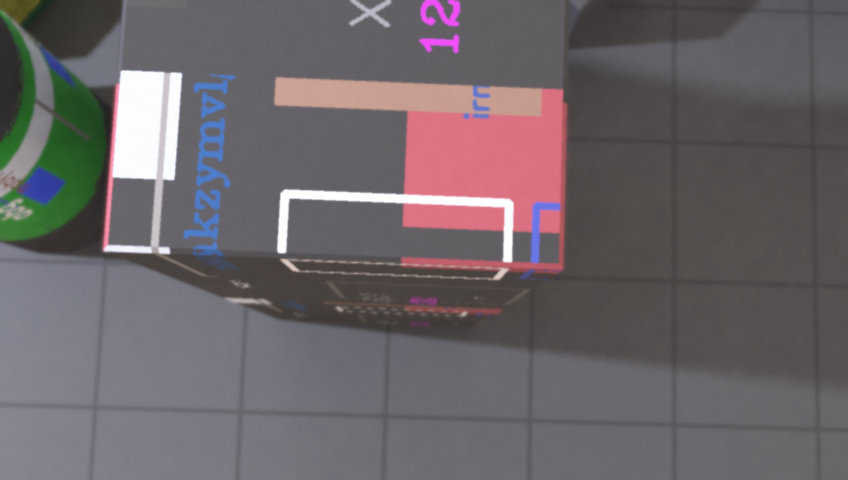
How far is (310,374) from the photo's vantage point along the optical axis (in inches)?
14.37

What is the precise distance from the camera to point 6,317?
0.366m

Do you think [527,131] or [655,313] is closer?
[527,131]

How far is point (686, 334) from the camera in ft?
1.209

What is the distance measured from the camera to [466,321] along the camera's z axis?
32.6 centimetres

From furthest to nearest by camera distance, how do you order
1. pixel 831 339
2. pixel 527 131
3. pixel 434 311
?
pixel 831 339
pixel 434 311
pixel 527 131

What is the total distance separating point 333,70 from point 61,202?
7.12 inches

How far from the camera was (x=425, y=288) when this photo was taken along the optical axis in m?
0.204

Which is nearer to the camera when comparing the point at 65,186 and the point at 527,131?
the point at 527,131

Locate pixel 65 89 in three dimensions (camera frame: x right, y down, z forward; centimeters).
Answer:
(-10.2, -4.3, 29.6)

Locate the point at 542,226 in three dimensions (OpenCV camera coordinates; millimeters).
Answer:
(18, -2, 158)

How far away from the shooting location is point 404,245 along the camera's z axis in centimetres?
15.7

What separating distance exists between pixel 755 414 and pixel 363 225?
250 mm

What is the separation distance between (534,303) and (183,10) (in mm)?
229

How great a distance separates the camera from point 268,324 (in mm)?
367

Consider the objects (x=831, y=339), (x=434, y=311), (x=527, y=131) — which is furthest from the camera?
(x=831, y=339)

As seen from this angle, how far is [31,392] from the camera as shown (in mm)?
363

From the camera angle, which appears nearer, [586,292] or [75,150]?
[75,150]

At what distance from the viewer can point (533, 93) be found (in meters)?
0.161

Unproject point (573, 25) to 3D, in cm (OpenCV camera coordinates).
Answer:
(5.1, -7.3, 35.4)

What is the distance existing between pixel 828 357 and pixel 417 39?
10.31 inches

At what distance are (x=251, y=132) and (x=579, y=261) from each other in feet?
0.749

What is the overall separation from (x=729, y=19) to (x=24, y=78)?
0.248m
